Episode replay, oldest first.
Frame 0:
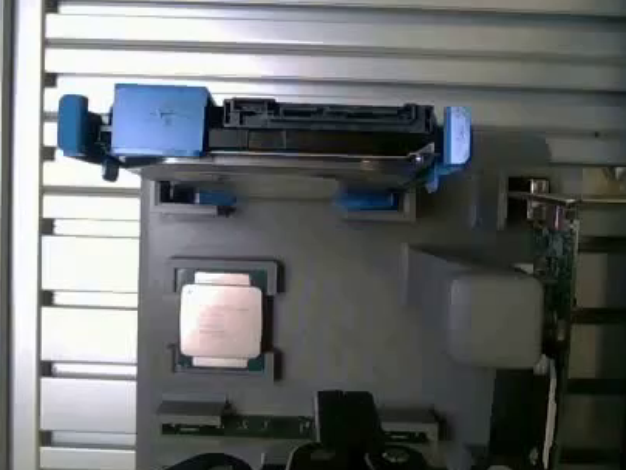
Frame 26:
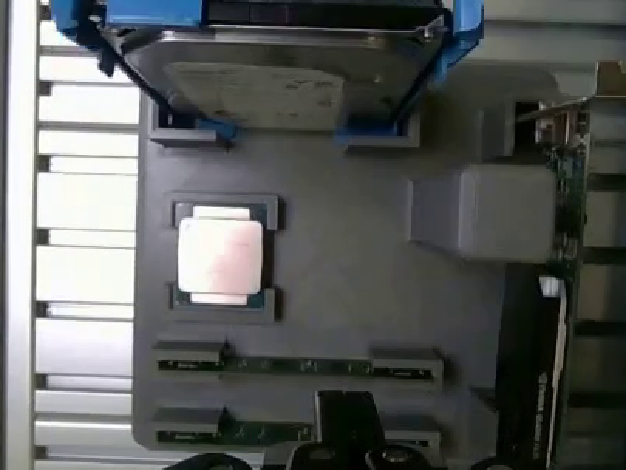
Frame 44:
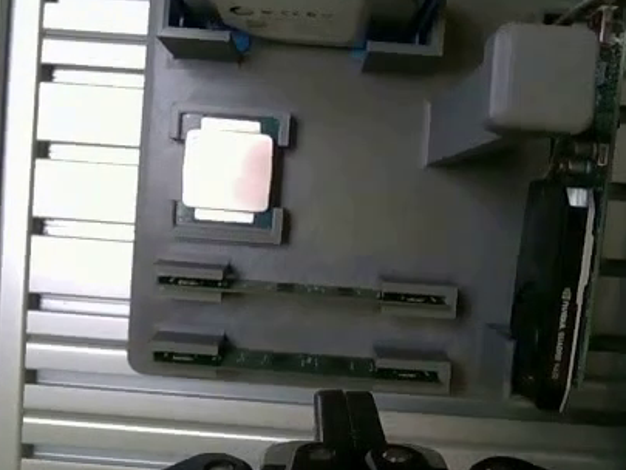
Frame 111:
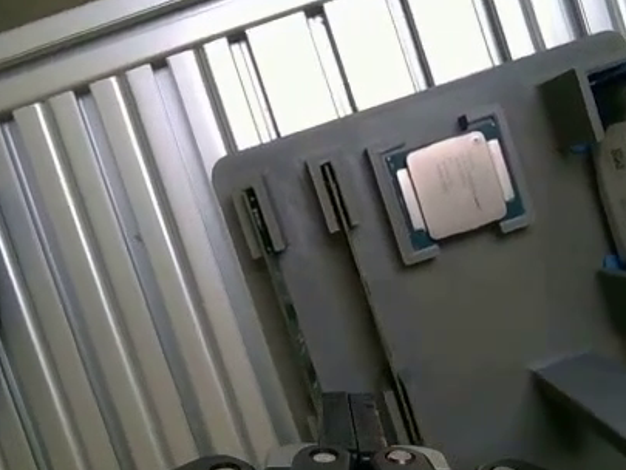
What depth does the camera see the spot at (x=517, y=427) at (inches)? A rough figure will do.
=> Approx. 12 inches
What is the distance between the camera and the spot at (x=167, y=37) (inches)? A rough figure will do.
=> Approx. 12 inches
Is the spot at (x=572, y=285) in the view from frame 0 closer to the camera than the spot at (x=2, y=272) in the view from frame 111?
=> Yes
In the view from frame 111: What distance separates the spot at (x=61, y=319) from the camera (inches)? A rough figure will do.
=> Approx. 12 inches
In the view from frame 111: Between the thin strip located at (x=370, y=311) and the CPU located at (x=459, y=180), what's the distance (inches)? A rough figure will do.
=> Approx. 3 inches
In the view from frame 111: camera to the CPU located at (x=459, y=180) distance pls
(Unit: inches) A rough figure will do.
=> Approx. 11 inches
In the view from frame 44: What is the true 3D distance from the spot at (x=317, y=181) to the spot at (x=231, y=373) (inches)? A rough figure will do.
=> Approx. 4 inches
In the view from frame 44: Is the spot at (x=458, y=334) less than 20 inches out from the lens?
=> Yes
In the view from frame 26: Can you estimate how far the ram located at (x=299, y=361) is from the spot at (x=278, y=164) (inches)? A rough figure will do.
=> Approx. 4 inches
